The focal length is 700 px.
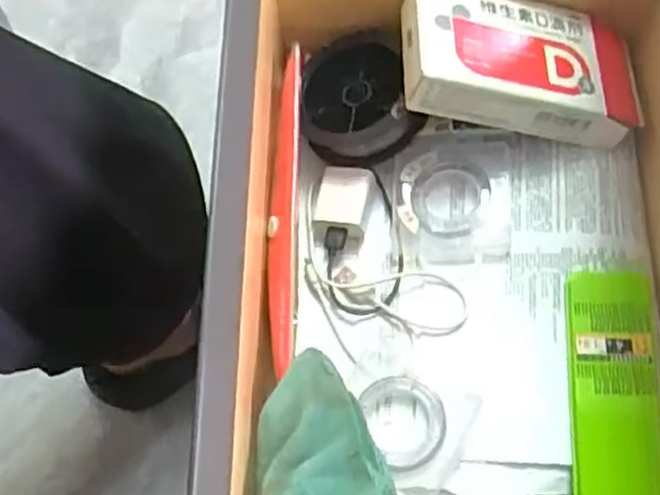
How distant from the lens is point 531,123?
42.9 cm

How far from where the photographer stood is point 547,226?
0.43 meters

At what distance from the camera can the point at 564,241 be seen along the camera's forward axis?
42.3 centimetres

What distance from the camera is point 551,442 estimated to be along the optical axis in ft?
1.25

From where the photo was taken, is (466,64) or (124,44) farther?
(124,44)

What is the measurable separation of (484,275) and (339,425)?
0.466 ft

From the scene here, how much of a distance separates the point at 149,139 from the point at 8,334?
182 millimetres

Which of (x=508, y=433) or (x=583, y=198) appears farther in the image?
(x=583, y=198)

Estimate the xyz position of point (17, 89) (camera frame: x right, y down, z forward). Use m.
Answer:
(-0.142, -0.072, 0.331)

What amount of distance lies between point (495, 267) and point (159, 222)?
0.704ft

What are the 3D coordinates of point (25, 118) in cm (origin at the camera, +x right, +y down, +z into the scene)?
(-14.2, -6.0, 33.8)

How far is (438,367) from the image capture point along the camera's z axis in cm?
40.8

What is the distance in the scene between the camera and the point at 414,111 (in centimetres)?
42.2

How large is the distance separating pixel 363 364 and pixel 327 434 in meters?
0.08

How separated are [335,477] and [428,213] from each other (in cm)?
18.6

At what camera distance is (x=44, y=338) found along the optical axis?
0.35 m

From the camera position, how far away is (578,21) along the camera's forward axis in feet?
1.46

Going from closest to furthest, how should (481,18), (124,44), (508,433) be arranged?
(508,433) → (481,18) → (124,44)

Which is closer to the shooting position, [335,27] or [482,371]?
[482,371]

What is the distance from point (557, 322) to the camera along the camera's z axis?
1.322 ft

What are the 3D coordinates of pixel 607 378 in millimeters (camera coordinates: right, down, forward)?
(156, 74, 383)

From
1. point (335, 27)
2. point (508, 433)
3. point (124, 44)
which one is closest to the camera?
point (508, 433)

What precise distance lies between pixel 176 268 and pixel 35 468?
323 mm
